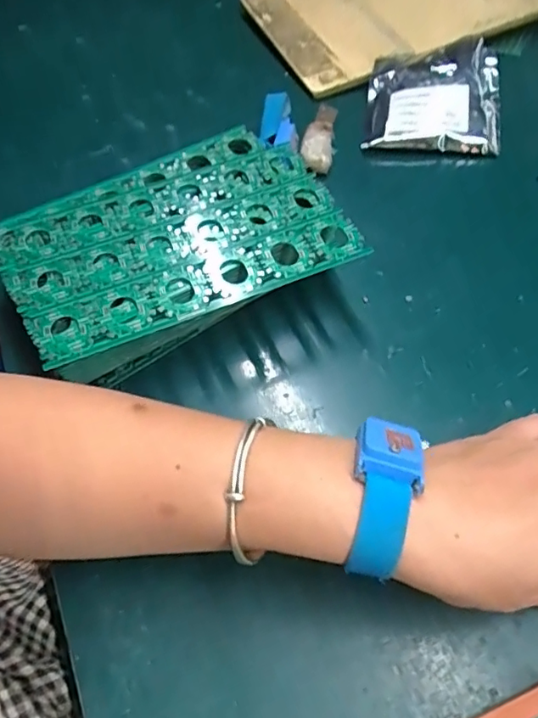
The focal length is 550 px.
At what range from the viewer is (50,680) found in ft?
1.08

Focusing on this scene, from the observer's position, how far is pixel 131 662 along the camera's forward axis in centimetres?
26.3

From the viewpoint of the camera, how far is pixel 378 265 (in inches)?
15.98

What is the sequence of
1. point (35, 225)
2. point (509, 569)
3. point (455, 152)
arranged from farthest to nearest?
point (455, 152) → point (35, 225) → point (509, 569)

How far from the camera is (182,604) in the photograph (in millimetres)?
277

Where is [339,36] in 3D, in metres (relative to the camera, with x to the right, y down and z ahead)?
(0.074, -0.337, 0.575)

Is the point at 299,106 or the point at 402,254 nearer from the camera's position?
the point at 402,254

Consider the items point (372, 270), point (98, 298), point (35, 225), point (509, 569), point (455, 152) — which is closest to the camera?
point (509, 569)

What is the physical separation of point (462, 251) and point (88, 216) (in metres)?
0.28

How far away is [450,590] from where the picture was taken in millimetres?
224

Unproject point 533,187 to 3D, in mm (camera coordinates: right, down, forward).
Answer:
(220, -143, 458)

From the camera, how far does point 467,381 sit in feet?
1.13

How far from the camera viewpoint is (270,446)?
0.24 meters

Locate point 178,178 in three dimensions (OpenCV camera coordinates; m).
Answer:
(-0.065, -0.129, 0.392)

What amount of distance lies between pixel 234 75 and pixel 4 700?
0.58 meters

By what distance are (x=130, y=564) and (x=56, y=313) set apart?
14.7 cm

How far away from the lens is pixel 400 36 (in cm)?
56.8

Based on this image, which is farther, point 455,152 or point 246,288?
point 455,152

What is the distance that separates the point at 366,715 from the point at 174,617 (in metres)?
0.10

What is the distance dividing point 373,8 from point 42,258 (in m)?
0.45

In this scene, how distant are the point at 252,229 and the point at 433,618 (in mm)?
245

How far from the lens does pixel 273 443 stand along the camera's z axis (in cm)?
24.1

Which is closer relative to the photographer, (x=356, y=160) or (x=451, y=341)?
(x=451, y=341)
